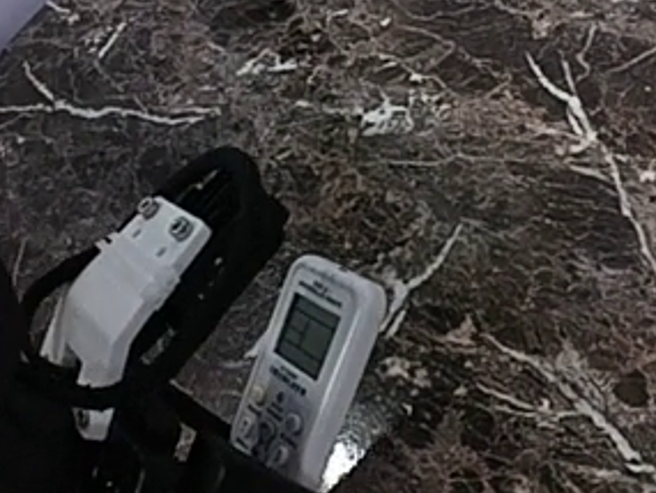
1. Less than 9 inches between the lens and the point at 376,67?
no
2. Give an estimate of the distance between the point at 104,291 and the point at 376,67.
about 11.7 inches
3. Tell me how far into the scene the point at 281,376 sits, measured from the camera.
about 11.6 inches
4. in the picture how much farther away the point at 571,367 is than the point at 291,480
about 2.9 inches
5. When you look at this photo, can you tell me which of the two, the point at 159,88 or the point at 491,185, is positioned farther away from the camera that took it?
the point at 159,88
6. Give an estimate of the distance between the point at 291,480 and the point at 159,88.
about 14.0 inches
